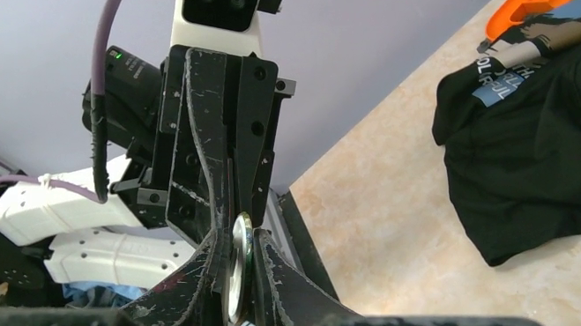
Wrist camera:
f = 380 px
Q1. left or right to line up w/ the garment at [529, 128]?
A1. right

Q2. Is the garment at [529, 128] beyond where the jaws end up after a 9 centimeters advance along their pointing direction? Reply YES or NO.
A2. YES

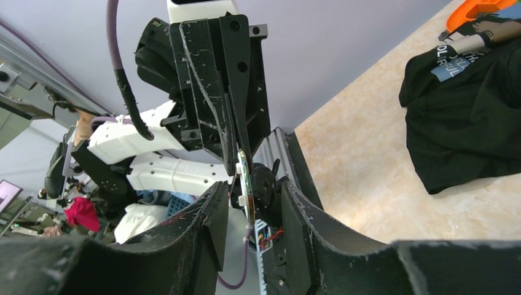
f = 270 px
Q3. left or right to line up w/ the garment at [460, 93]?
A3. right

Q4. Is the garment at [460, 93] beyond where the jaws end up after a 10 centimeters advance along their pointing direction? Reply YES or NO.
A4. YES

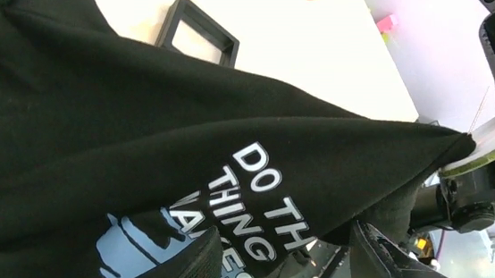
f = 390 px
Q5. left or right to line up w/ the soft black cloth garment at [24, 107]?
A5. left

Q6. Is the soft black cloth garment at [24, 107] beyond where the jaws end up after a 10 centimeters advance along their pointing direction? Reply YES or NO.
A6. NO

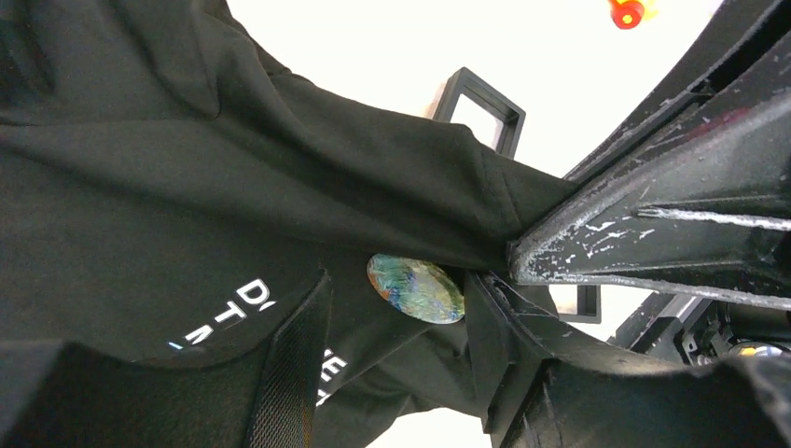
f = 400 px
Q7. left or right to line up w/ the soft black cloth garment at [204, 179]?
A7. left

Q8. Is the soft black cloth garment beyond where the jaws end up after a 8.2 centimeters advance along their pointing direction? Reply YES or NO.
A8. NO

